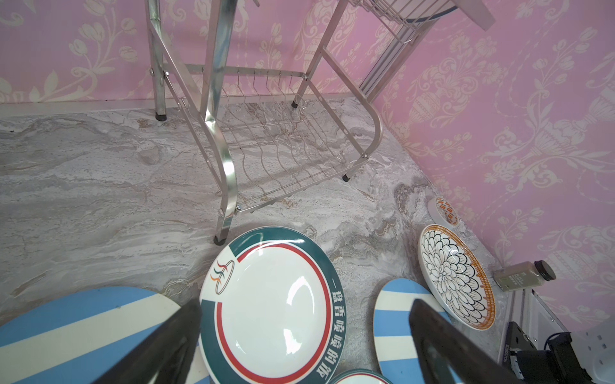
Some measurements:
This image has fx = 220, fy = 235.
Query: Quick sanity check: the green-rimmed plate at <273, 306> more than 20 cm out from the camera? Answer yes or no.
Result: yes
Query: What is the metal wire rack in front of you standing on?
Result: The metal wire rack is standing on a grey, marble-patterned surface.
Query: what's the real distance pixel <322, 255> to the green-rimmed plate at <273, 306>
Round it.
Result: 10 cm
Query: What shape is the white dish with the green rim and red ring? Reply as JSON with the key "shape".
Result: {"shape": "round"}
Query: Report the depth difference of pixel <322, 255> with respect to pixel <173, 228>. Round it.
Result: 6 cm
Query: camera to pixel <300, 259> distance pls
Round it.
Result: 34 cm
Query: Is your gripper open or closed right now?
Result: It is open.
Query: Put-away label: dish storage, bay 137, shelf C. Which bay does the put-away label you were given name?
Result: The label names bay 137.
